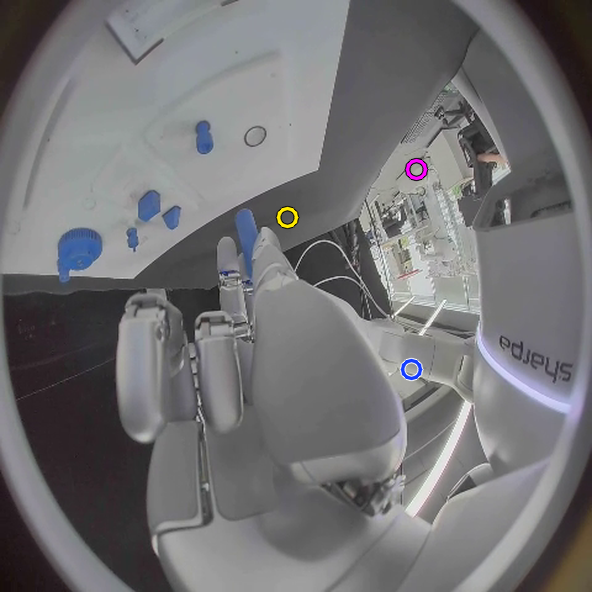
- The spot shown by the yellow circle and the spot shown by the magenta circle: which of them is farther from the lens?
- the spot shown by the magenta circle
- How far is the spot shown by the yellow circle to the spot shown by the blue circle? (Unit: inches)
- 17.3 inches
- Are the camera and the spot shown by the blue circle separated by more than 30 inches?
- no
